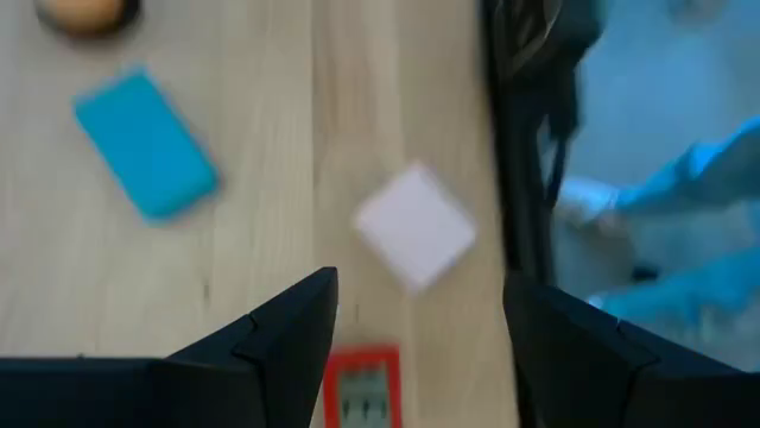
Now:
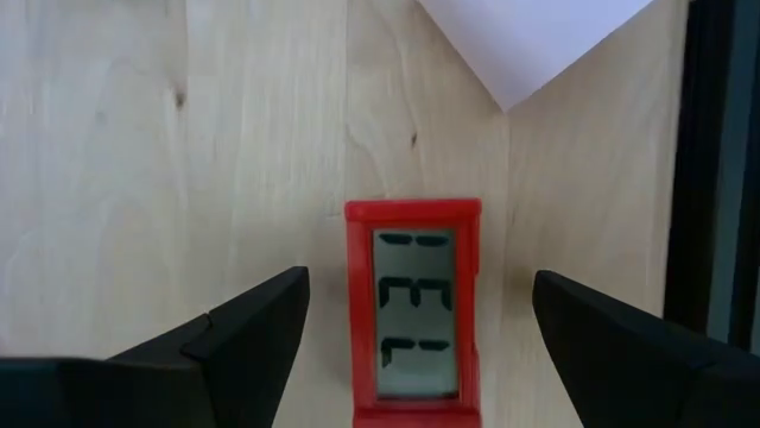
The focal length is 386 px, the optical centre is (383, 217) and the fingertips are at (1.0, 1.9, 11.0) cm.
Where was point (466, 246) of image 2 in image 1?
[393, 372]
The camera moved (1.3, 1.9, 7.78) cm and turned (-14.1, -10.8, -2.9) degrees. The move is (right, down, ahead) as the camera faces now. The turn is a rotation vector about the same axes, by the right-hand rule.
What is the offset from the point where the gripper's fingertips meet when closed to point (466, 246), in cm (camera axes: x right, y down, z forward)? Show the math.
In image 1: (393, 372)
Lens distortion: small
Without the rotation = (393, 372) rotated by (14.1, 10.8, 2.9) degrees = (459, 274)
Shift in y = 274 - 246 = 28 px
Pixels from centre = 274 - 217 = 57 px
Depth = (focal length × move down - pixels from centre × move ahead) / shift = (386 × 1.9 - 57 × 7.78) / 28 = (733.4 - 443.46) / 28 = 289.94 / 28 = 10.4 cm
Right of the camera = (x - centre x) × depth / focal length = (466 - 383) × 10.4 / 386 = 2.2 cm
Down from the camera = (y - centre y) × depth / focal length = (246 - 217) × 10.4 / 386 = 0.8 cm
From the fingertips = (right, down, depth) - fingertips = (2.2, 0.8, 10.4) - (1.0, 1.9, 11.0) = (1.2, -1.1, -0.6) cm
If I closed now, would that point be between the fingertips? maybe
